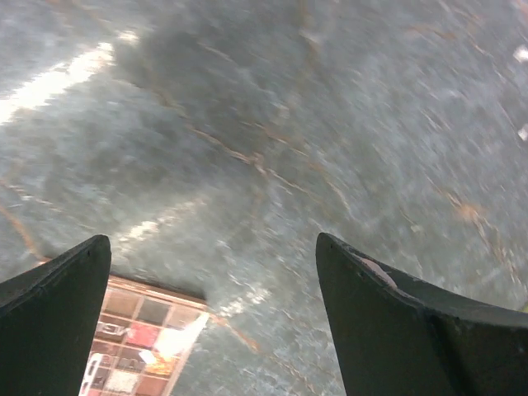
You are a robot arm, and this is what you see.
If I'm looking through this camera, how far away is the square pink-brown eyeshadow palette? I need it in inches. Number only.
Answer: 8.5
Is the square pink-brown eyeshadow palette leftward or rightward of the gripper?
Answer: left
